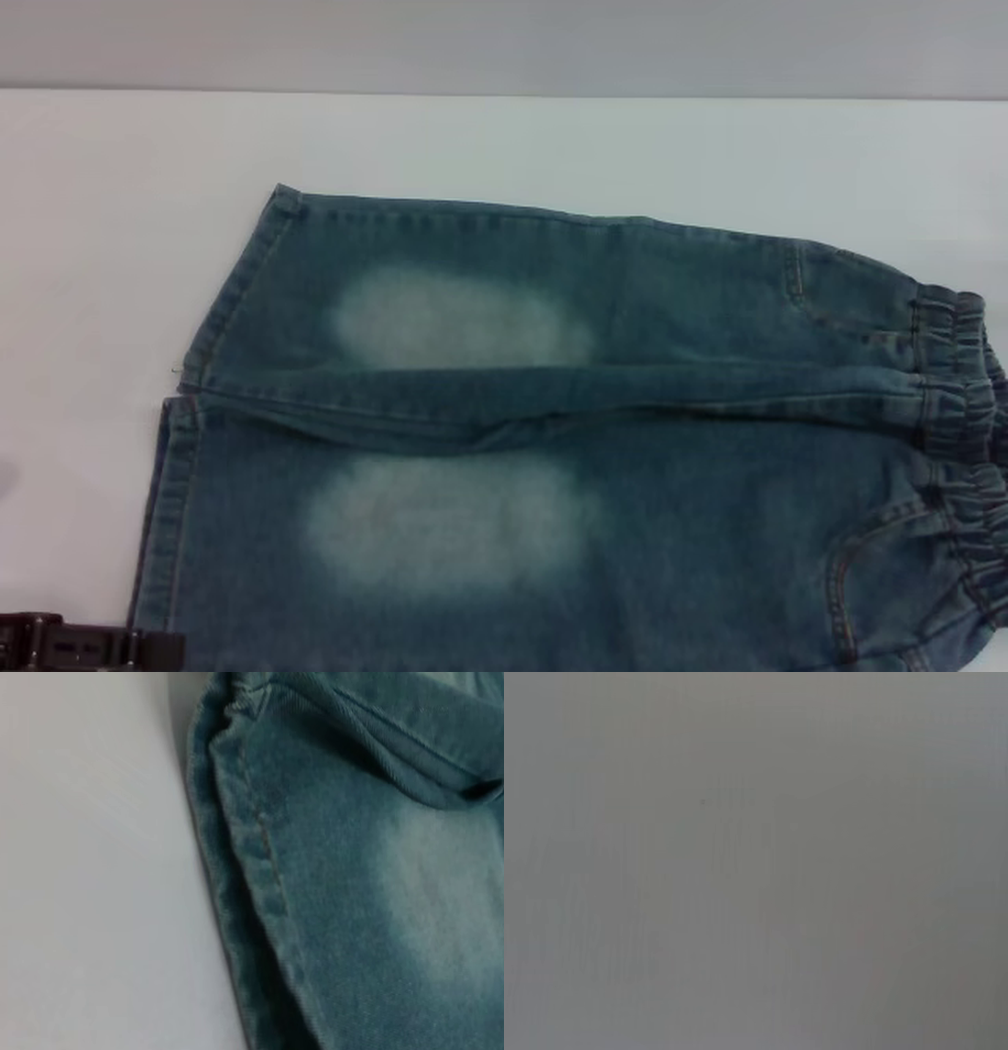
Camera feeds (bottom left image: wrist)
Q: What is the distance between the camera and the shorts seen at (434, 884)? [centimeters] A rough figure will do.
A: 28 cm.
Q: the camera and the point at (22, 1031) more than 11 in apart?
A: No.
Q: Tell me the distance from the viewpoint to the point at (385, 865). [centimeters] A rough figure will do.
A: 26 cm.
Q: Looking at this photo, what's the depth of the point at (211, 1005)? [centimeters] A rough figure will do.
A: 17 cm.
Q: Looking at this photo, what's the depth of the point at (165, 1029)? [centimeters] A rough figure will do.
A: 16 cm.
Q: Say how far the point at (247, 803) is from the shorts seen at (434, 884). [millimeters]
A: 118 mm.
